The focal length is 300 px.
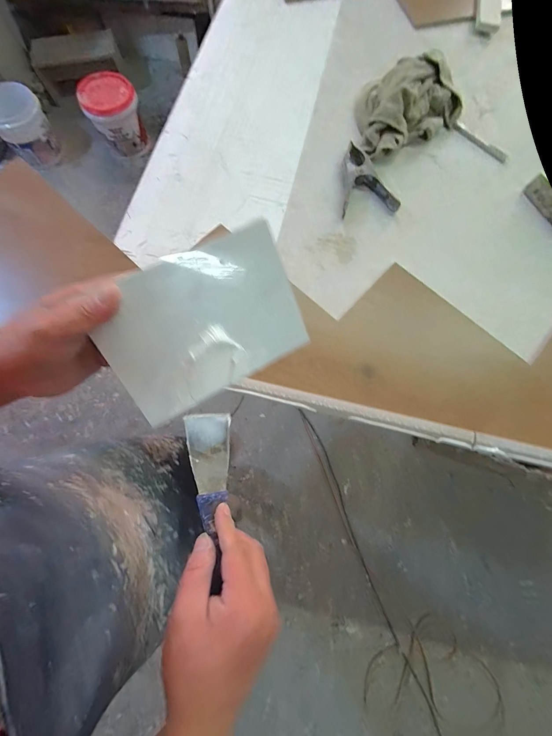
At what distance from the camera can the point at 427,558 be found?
125.5cm

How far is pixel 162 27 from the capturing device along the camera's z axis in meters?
1.766

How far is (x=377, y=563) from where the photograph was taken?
1247 mm

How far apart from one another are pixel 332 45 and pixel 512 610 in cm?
194.3

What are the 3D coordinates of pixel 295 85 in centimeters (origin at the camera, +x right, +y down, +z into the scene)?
(4.4, -63.4, 68.1)

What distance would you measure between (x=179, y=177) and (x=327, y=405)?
531 mm

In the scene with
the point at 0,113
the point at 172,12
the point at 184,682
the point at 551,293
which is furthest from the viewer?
the point at 172,12

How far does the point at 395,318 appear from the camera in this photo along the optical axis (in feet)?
1.726

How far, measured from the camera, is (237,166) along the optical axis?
594mm

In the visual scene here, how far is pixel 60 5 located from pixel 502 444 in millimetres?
2811

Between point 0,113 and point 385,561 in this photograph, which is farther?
point 0,113

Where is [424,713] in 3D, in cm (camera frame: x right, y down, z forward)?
(56.0, 130.1, 114.4)

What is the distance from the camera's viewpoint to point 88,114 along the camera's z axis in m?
1.460

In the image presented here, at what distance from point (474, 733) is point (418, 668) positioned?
11.44 inches

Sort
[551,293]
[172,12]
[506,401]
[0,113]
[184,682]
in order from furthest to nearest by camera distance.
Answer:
[172,12] → [0,113] → [551,293] → [506,401] → [184,682]

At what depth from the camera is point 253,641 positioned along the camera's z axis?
0.715 feet

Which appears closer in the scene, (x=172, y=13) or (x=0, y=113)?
(x=0, y=113)

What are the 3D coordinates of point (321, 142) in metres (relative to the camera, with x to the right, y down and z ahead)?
(0.095, -0.469, 0.633)

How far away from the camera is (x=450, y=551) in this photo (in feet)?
4.143

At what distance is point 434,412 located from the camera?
47.4cm

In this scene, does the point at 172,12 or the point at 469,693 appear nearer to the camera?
the point at 469,693

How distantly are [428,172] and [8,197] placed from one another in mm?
802

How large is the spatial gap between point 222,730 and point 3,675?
0.491 ft
